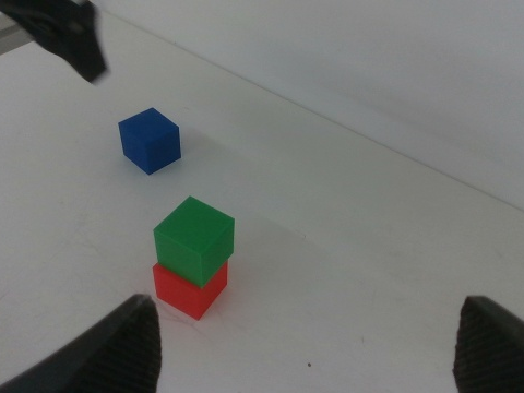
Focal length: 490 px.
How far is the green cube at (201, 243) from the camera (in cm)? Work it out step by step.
Actual size: about 7.0 cm
Edge pixels: (162, 221), (227, 259)
Apparent size = sqrt((227 - 162)^2 + (259 - 221)^2) = 75 px
Depth = focal length * actual size / apparent size = 490 * 7.0 / 75 = 45.7 cm
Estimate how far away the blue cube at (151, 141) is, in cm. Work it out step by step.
Actual size: about 7.3 cm
Edge pixels: (137, 113), (164, 166)
Apparent size = sqrt((164 - 137)^2 + (166 - 113)^2) = 59 px
Depth = focal length * actual size / apparent size = 490 * 7.3 / 59 = 60.6 cm
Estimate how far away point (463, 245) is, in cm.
60.1
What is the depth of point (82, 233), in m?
0.552
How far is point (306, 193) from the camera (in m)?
0.631
